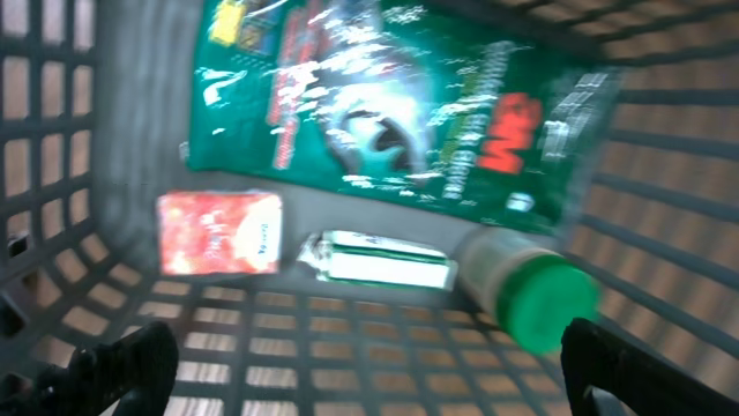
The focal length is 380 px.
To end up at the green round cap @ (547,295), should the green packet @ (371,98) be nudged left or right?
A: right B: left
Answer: A
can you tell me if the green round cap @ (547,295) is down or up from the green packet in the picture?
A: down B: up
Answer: A
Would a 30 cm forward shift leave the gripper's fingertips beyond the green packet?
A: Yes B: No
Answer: A
